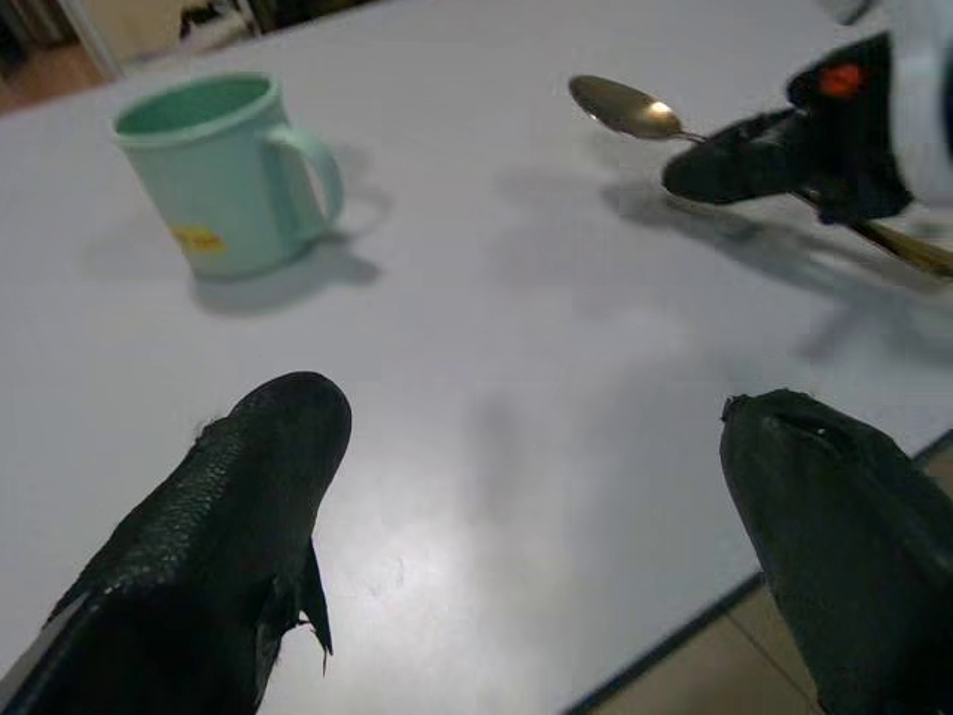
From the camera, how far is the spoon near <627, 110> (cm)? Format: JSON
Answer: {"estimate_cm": 28.7}
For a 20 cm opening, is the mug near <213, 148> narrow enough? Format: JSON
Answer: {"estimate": true}
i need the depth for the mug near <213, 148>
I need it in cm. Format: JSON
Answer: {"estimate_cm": 26.1}
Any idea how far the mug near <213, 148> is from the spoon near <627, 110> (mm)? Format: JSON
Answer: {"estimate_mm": 188}
